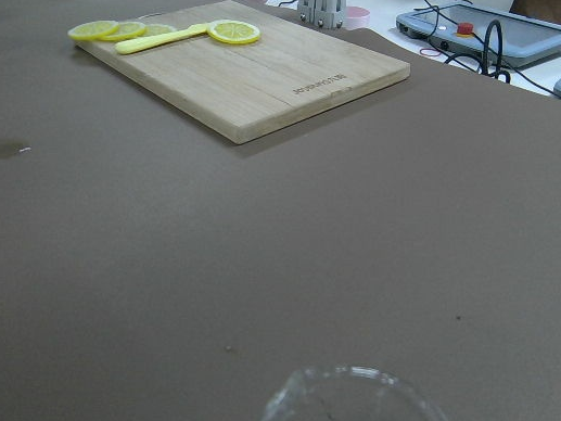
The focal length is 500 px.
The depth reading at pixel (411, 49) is 37.4 inches.
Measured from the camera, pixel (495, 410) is 9.0 inches away.
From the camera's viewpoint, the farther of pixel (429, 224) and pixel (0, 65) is pixel (0, 65).
